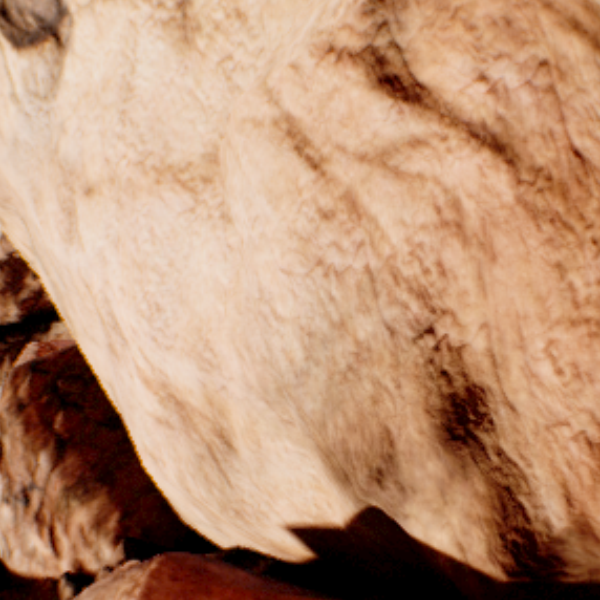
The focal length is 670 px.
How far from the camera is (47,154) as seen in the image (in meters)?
7.53

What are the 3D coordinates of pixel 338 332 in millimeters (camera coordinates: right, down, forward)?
(255, 213, 4131)

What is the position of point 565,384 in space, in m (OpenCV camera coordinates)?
(1.31, 0.42, 3.13)

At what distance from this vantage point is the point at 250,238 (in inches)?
183

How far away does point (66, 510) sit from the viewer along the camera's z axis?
842 cm

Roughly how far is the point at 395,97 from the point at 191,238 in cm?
241

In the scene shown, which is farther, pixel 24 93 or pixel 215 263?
pixel 24 93

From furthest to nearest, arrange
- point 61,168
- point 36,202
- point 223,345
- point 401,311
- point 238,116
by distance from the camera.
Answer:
point 36,202 → point 61,168 → point 223,345 → point 238,116 → point 401,311

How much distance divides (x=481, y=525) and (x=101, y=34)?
5.44m

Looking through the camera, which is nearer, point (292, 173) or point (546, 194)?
point (546, 194)

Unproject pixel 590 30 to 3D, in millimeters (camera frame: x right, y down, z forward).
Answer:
(1348, -1228, 3098)

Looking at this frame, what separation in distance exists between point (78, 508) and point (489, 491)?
20.7 feet

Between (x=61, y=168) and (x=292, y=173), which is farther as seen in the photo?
(x=61, y=168)

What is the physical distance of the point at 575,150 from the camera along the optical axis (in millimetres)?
3170

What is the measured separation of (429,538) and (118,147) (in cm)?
437

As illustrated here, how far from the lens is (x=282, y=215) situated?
174 inches

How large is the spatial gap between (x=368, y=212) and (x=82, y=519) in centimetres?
613

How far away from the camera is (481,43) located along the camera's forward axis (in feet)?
11.3

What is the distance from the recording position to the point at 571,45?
3.16 metres

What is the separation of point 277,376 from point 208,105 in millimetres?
2354

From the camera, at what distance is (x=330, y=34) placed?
395 cm

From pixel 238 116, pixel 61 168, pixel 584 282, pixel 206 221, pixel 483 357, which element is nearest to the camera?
pixel 584 282

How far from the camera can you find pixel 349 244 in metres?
4.02
